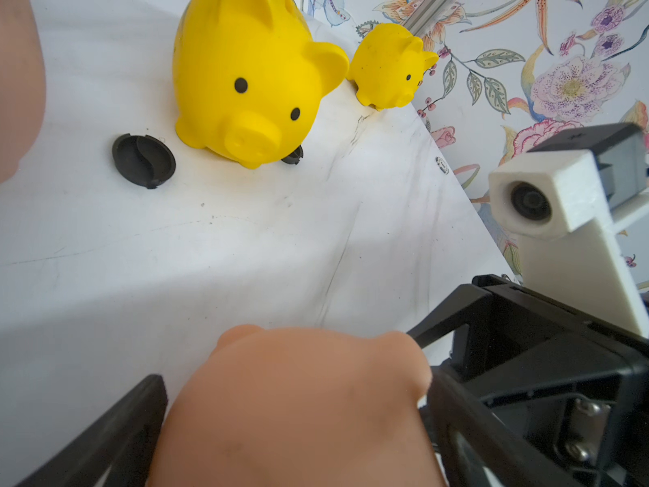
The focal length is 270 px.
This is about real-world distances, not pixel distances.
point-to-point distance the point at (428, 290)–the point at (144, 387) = 0.315 m
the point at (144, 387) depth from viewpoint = 0.080 m
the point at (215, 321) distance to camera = 0.157 m
